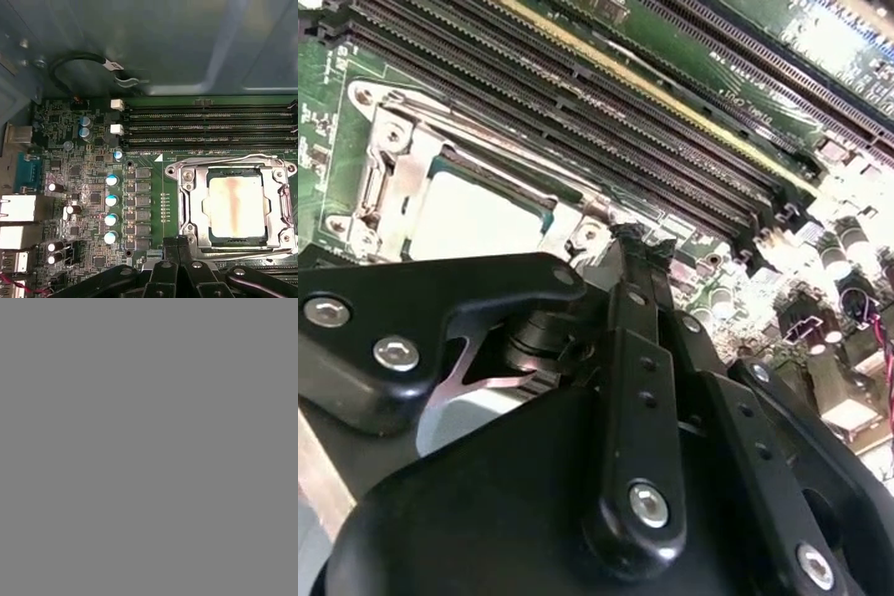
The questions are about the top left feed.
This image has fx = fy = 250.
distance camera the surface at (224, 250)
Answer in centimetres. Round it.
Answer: 17 centimetres
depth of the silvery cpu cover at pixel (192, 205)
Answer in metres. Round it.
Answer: 0.18 metres
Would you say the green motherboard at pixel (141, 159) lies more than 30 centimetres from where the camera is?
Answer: nope
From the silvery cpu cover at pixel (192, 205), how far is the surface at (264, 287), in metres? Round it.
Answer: 0.09 metres
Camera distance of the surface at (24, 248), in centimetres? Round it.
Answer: 17 centimetres
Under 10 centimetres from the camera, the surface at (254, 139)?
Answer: nope
